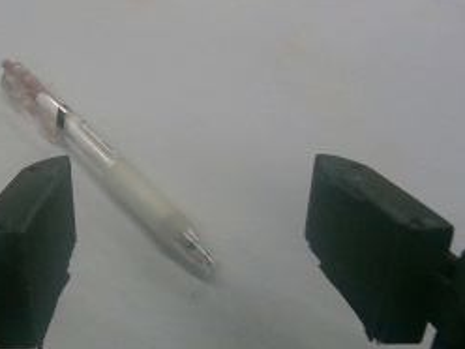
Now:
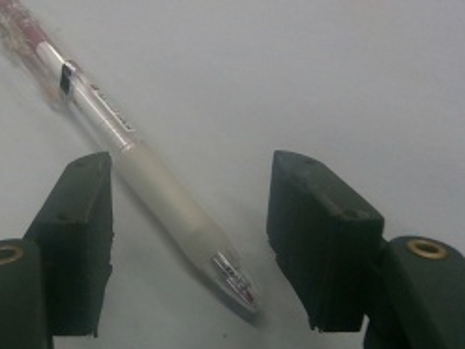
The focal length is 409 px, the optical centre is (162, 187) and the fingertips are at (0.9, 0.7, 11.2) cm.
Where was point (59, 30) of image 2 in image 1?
[53, 84]
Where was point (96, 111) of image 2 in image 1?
[86, 140]
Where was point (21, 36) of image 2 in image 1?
[23, 89]
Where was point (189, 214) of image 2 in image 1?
[158, 206]
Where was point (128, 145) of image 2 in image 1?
[111, 162]
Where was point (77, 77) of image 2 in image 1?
[70, 116]
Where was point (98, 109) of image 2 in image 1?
[87, 138]
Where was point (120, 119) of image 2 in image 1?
[105, 143]
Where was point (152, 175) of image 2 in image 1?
[131, 182]
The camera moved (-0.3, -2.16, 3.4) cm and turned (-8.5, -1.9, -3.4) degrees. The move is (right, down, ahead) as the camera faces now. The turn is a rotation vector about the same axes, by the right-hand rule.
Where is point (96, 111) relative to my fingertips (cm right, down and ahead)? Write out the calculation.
Same point in image 1: (86, 140)
Lens distortion: small
With the camera's turn undone = (86, 140) rotated by (8.5, 1.9, 3.4) degrees = (103, 73)
Parallax in y = 73 - 111 = -38 px
Pixels from centre = 73 - 187 = -114 px
Depth = (focal length * move down - pixels from centre * move ahead) / parallax = (409 * (-2.16) - (-114) * 3.4) / (-38) = (-883.44 - (-387.6)) / (-38) = -495.84 / (-38) = 13.0 cm
Right of the camera = (x - centre x) * depth / focal length = (96 - 162) * 13.0 / 409 = -2.1 cm
Down from the camera = (y - centre y) * depth / focal length = (111 - 187) * 13.0 / 409 = -2.4 cm
Offset = (right, down, depth) - fingertips = (-2.1, -2.4, 13.0) - (0.9, 0.7, 11.2) = (-3.0, -3.1, 1.8) cm
Is that point where the fingertips would close? no
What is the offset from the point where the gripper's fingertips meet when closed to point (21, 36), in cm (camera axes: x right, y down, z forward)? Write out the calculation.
Same point in image 1: (23, 89)
Lens distortion: small
With the camera's turn undone = (23, 89) rotated by (8.5, 1.9, 3.4) degrees = (40, 15)
Parallax in y = 15 - 36 = -21 px
Pixels from centre = 15 - 187 = -172 px
Depth = (focal length * move down - pixels from centre * move ahead) / parallax = (409 * (-2.16) - (-172) * 3.4) / (-21) = (-883.44 - (-584.8)) / (-21) = -298.64 / (-21) = 14.2 cm
Right of the camera = (x - centre x) * depth / focal length = (21 - 162) * 14.2 / 409 = -4.9 cm
Down from the camera = (y - centre y) * depth / focal length = (36 - 187) * 14.2 / 409 = -5.2 cm
Offset = (right, down, depth) - fingertips = (-4.9, -5.2, 14.2) - (0.9, 0.7, 11.2) = (-5.8, -5.9, 3.0) cm
Is that point where the fingertips would close? no
